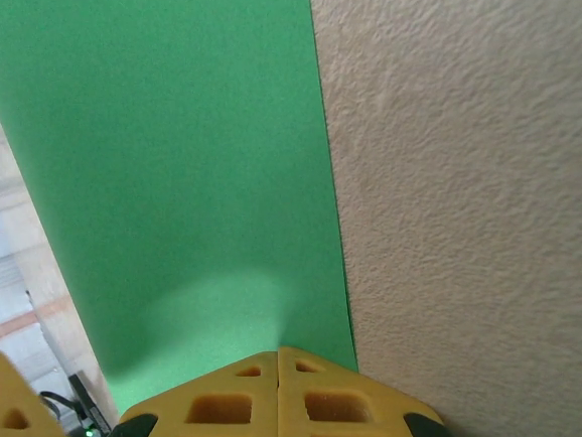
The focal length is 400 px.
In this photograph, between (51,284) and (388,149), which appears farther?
(51,284)

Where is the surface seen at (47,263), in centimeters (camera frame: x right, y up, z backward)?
(-20.5, -3.8, -32.6)

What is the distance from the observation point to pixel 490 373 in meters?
0.054

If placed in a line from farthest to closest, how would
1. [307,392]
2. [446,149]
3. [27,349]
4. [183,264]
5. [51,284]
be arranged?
1. [27,349]
2. [51,284]
3. [183,264]
4. [307,392]
5. [446,149]

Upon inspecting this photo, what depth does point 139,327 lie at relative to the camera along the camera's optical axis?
0.373 ft

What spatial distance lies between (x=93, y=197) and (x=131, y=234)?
1.4cm

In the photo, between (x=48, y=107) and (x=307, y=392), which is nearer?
(x=307, y=392)

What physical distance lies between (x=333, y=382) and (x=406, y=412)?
0.015 m

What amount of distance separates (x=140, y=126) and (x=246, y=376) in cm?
5.7

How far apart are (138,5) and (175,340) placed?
0.083 metres

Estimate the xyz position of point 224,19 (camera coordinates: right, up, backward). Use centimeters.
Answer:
(-1.1, 3.2, -6.4)

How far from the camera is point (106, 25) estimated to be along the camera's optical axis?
8.0cm

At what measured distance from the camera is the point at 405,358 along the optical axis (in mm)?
65

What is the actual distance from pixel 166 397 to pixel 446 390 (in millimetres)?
47

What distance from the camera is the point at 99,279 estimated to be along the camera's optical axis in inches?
4.44

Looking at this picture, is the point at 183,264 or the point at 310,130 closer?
the point at 310,130

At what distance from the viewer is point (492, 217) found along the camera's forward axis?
4.7 cm

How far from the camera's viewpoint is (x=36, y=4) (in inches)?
3.48

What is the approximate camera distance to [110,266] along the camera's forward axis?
109 millimetres

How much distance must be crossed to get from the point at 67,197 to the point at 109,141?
0.026 metres

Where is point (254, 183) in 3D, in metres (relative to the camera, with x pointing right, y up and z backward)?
(-0.007, 0.006, -0.073)

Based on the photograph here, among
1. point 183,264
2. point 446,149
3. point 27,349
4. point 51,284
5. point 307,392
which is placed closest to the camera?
point 446,149

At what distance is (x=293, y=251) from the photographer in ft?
0.241
